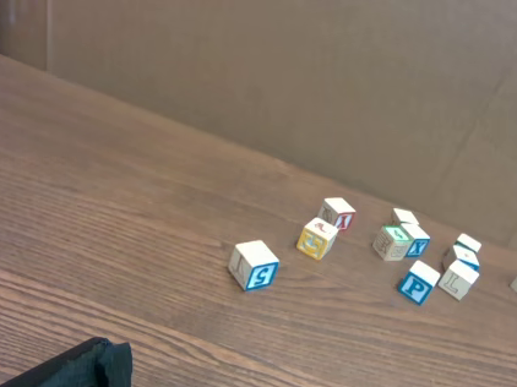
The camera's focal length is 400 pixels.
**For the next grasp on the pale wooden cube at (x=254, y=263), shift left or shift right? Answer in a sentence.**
To grasp the pale wooden cube at (x=254, y=263), the jaws have to slide left.

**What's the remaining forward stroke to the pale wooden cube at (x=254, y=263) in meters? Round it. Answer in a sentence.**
For the fingertips to be even with the pale wooden cube at (x=254, y=263), the arm must advance 0.22 m.

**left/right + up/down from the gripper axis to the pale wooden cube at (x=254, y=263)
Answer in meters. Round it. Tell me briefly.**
Move 0.05 m left and 0.11 m down.

